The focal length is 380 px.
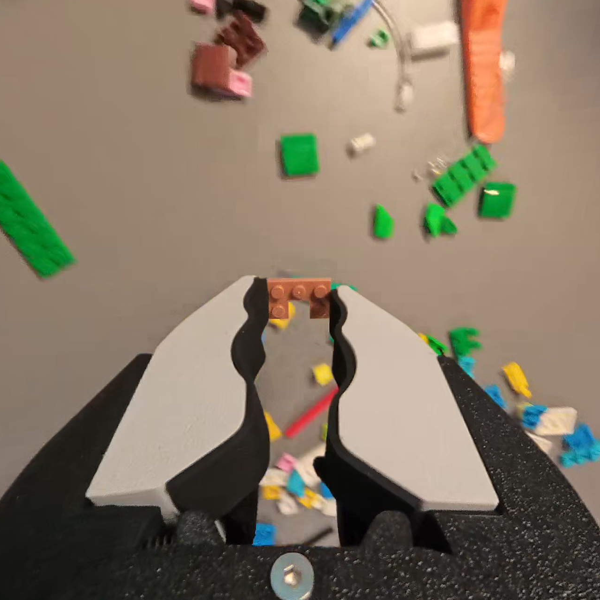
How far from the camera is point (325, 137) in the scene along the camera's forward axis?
18.3cm

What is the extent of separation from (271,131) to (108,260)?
0.10m

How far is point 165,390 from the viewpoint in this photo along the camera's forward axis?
0.08 meters

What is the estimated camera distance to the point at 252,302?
0.12 m

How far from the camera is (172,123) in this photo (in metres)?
0.17

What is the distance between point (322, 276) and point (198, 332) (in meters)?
0.10

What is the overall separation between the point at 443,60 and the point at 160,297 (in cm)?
17.7

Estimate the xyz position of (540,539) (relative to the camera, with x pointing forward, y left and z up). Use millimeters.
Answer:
(56, -37, -37)

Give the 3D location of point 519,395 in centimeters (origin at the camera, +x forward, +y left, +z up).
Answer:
(22.7, -13.4, -5.9)

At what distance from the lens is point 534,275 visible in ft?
0.71

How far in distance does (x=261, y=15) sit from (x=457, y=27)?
9.3cm

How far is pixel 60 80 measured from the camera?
0.528ft

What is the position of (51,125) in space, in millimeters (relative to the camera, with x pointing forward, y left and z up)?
(163, 106, 73)

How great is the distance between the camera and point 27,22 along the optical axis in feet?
0.51

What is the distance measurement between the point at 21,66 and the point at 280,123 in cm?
10.8

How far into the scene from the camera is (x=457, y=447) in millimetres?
70

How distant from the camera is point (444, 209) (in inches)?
7.85

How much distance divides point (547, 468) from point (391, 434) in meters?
0.03
